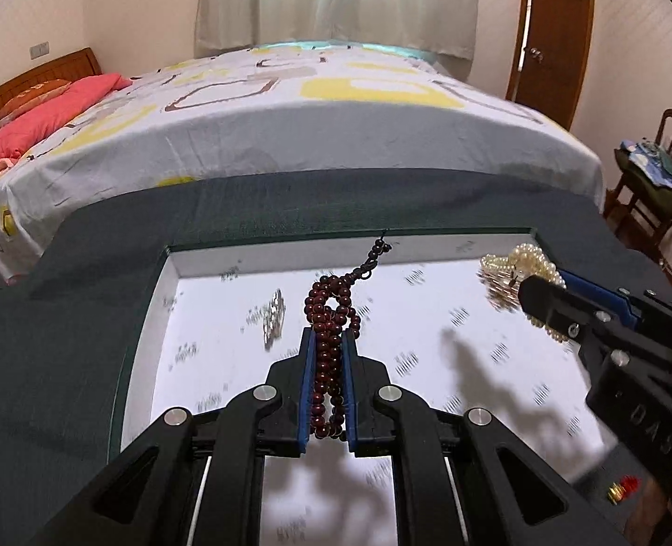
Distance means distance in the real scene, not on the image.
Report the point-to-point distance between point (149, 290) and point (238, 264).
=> 7.3cm.
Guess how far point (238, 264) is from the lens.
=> 21.8cm.
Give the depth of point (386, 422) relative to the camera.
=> 7.0cm.
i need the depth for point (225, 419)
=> 6.5cm.
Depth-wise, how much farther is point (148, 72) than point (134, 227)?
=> 92.7cm.
